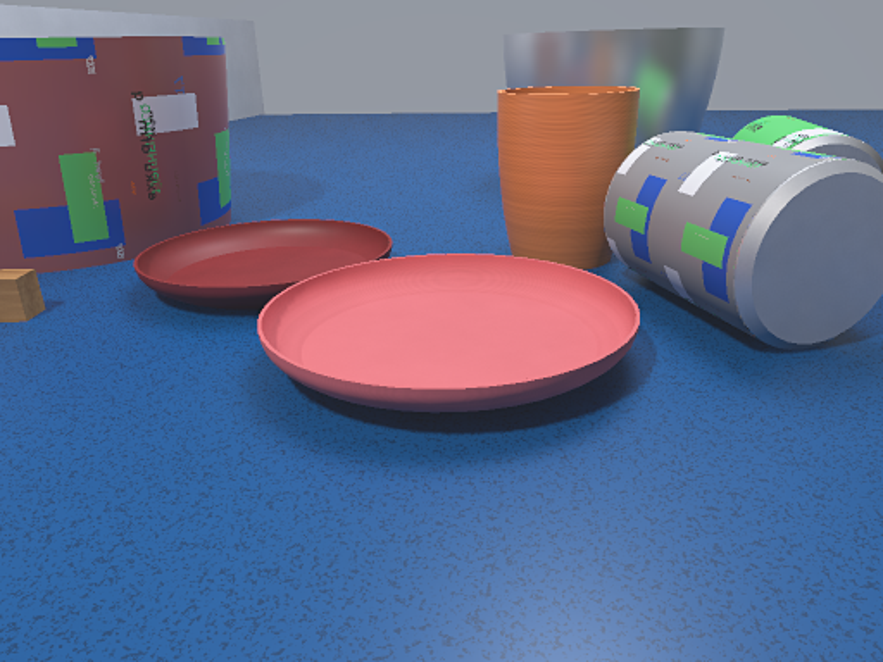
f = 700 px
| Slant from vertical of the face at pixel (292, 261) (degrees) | 90 |
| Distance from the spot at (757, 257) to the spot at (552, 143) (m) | 0.133 |
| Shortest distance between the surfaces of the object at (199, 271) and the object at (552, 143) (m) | 0.066 |
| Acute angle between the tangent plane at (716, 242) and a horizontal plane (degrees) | 80 |
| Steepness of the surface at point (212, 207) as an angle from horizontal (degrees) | 84 |
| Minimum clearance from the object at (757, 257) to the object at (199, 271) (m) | 0.110 |
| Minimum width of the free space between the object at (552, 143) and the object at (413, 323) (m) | 0.042 |
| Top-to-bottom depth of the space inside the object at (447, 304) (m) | 0.015 |
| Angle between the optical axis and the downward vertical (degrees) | 68 |
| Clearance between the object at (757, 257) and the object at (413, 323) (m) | 0.026 |
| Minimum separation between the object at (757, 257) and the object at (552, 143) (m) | 0.012 |
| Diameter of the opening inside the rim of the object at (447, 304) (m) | 0.145 |
